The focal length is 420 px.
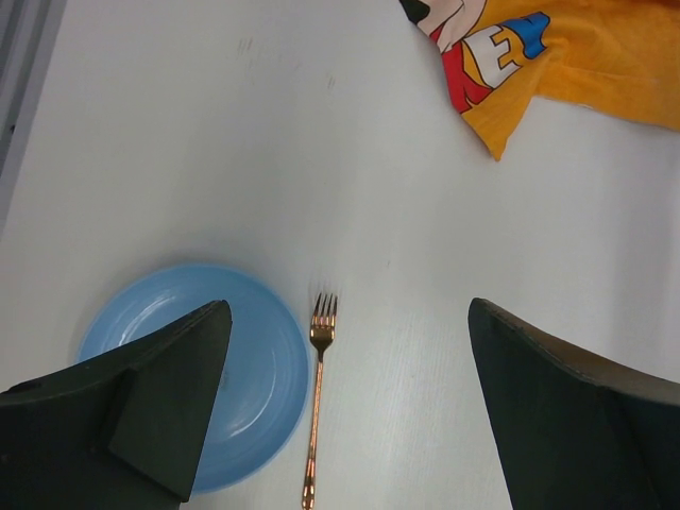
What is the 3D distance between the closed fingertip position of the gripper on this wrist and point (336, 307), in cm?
26.5

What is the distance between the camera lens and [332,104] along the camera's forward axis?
1.400ft

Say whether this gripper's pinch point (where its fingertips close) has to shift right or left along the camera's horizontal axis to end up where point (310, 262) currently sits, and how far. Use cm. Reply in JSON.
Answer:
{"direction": "left", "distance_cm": 3.5}

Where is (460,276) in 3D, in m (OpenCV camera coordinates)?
(0.123, 0.022, 0.443)

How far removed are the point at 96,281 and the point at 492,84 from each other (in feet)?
1.467

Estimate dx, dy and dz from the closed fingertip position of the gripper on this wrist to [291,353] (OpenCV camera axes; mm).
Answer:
(-53, 75, 250)

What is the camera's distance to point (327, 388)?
0.406m

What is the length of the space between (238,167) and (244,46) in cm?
12.4

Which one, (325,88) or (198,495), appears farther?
(325,88)

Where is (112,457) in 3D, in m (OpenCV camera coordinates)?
(-0.043, 0.038, 0.076)

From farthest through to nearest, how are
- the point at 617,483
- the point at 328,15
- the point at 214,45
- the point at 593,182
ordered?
1. the point at 593,182
2. the point at 328,15
3. the point at 214,45
4. the point at 617,483

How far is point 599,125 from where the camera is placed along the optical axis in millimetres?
494

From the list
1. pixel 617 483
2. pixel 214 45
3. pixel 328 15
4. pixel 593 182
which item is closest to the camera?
pixel 617 483

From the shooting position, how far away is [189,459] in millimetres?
112

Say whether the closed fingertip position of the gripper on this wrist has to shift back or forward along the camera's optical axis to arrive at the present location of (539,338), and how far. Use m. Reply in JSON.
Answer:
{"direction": "back", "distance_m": 0.047}

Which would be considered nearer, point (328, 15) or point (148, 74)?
point (148, 74)

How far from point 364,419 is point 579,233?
12.66 inches

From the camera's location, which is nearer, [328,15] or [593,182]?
[328,15]

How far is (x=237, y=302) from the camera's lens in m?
0.390

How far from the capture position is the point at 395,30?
1.464 ft

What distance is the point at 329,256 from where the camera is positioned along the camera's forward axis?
0.416 m

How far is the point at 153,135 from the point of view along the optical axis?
38.9 centimetres

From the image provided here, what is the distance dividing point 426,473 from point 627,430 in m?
0.411

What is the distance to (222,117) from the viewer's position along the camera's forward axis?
403 millimetres

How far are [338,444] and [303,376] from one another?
0.254 ft

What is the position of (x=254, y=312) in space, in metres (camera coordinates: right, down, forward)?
(-0.087, 0.054, 0.395)

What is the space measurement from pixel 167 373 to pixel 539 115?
0.501 meters
